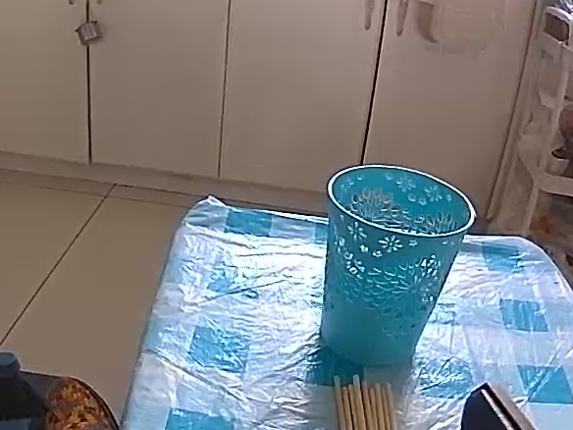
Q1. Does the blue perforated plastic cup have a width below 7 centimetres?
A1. No.

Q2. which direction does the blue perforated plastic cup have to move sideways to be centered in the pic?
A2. Left.

